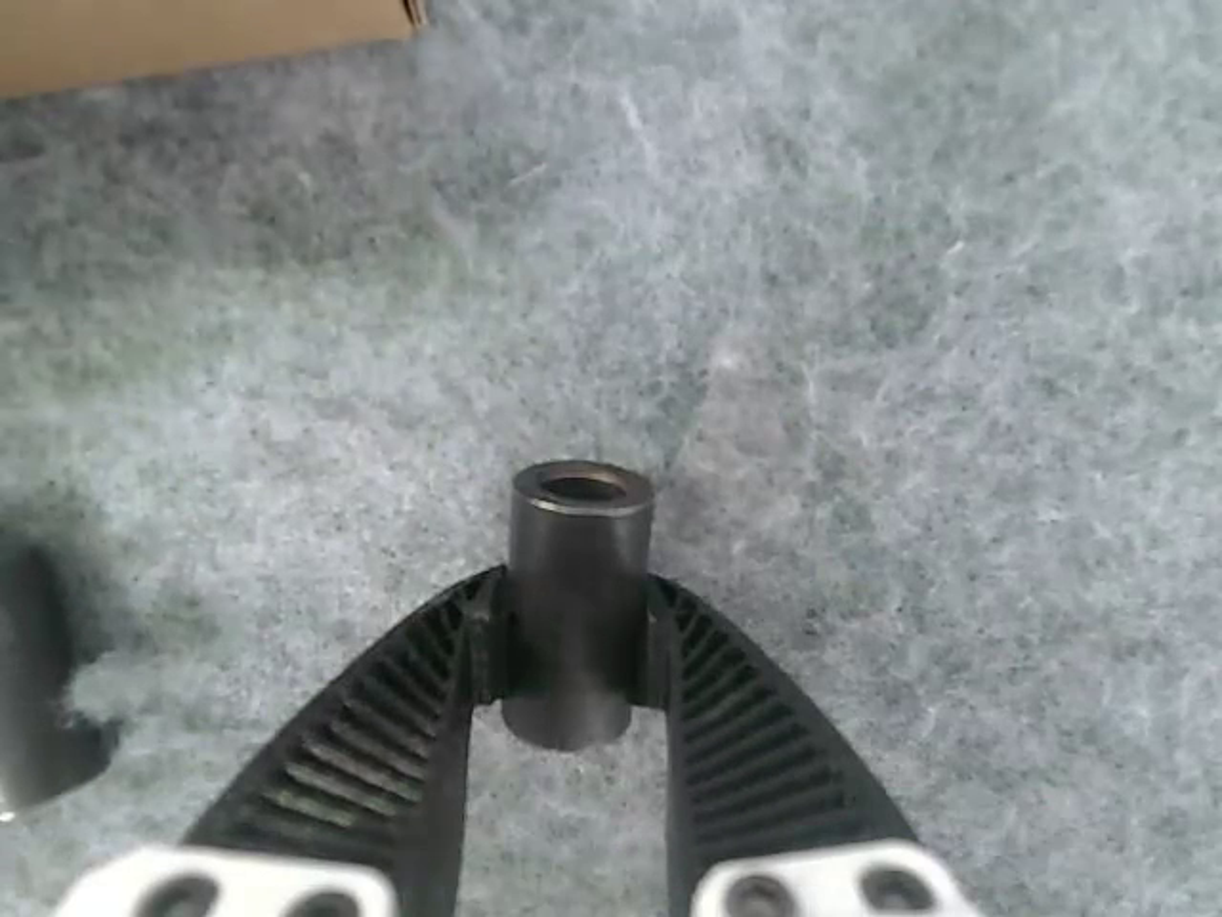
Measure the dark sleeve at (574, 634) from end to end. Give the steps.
Physical size ~ 3.9 cm
Opposite edges: (572, 750), (578, 461)
Size in the image = sqrt((578 - 572)**2 + (750 - 461)**2) = 289 px
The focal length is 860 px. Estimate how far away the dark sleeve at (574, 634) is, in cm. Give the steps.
Depth = focal length * physical size / size in the image = 860 * 3.9 / 289 = 11.6 cm
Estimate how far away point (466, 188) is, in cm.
12.3
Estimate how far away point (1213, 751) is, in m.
0.14
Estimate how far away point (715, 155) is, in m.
0.12
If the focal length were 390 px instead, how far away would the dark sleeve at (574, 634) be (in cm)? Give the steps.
Depth = focal length * physical size / size in the image = 390 * 3.9 / 289 = 5.3 cm
